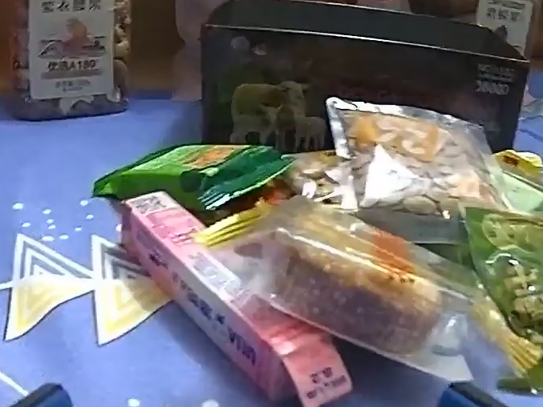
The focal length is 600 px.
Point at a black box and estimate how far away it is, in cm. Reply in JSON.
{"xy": [361, 78], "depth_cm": 34.9}
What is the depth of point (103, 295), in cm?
24.1
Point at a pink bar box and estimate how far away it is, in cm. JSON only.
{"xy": [233, 302], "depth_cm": 21.0}
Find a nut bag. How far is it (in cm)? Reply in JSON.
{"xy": [409, 162], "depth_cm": 28.3}
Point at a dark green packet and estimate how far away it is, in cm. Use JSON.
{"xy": [196, 174], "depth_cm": 27.7}
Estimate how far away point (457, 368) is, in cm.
20.8
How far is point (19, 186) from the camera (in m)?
0.31
